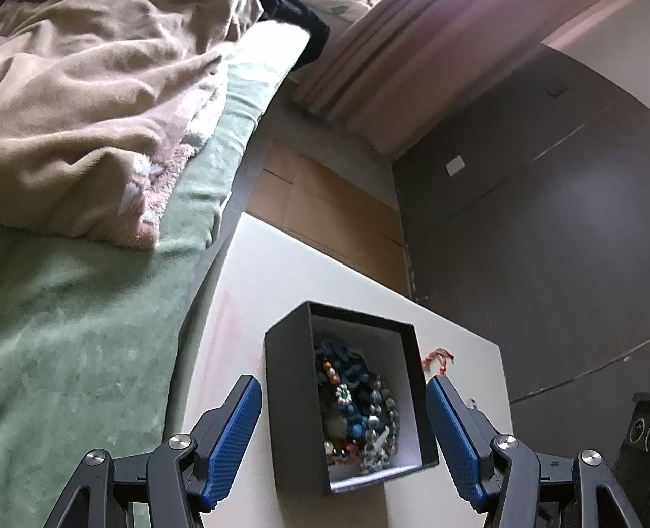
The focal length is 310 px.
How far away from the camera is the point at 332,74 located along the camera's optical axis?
1.26m

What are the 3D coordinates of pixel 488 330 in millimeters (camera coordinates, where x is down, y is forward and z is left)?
(191, 830, -488)

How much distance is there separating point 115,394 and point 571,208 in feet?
3.53

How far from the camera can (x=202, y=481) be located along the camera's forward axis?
2.44 inches

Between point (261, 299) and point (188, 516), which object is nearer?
point (188, 516)

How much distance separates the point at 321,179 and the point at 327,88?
0.50 metres

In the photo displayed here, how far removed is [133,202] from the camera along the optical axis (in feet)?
0.60

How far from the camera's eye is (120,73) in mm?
200

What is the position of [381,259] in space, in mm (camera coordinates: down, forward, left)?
(-20, 1187, -216)

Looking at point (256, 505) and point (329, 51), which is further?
point (329, 51)

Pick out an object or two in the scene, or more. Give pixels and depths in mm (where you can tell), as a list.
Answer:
- white table (258, 519): 143 mm
- black open box (294, 402): 170 mm
- dark wall (568, 250): 693 mm
- green sheet (45, 331)
- beige blanket (80, 98)

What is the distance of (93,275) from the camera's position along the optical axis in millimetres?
168

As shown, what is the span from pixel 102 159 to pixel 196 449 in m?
0.20

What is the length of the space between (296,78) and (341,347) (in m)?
1.53

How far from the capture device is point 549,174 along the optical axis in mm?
829

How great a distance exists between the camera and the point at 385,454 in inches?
7.88

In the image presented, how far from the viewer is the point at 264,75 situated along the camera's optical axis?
1.604ft

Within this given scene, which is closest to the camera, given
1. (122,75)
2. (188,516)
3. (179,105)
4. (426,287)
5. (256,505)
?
(188,516)
